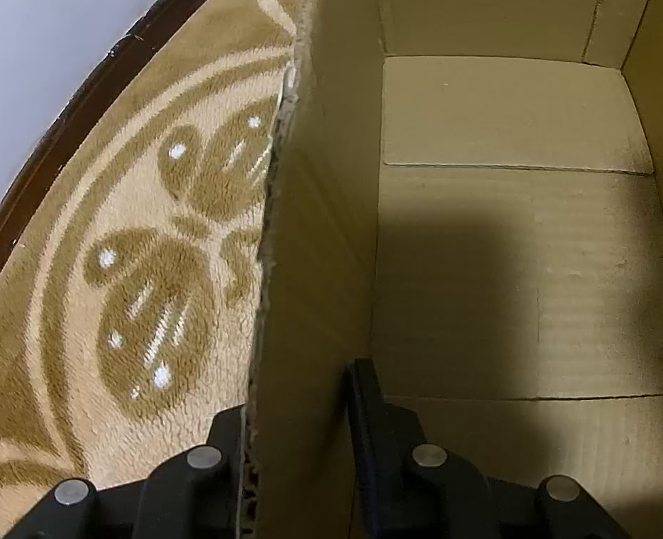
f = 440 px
[request] Which is more close to camera, the point at (530, 199) or the point at (251, 474)?
[reply] The point at (251, 474).
[request] How far does the cardboard box at (520, 252) lie from the point of view of this shot? Use cm. Write numbers in words.
[reply] Sixteen centimetres.
[request] In terms of depth, which comes first from the camera: the point at (164, 219) or the point at (629, 420)?
[reply] The point at (629, 420).
[request] In terms of distance to the camera, which is greater: the point at (637, 400) or the point at (432, 28)?
[reply] The point at (432, 28).
[request] How far from the cardboard box at (520, 252) is the point at (164, 219)? Use cm. Write numbers in words.
[reply] Eighteen centimetres.
[request] Is the point at (504, 83) at less than 10 centimetres from the camera?
[reply] No.
